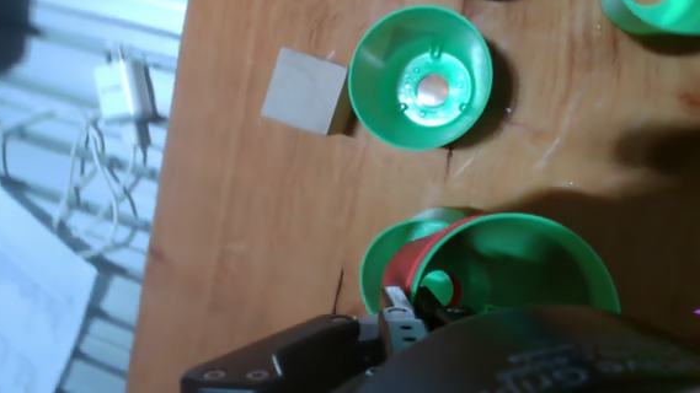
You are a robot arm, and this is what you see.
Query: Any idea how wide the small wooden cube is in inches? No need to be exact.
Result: Approximately 2 inches
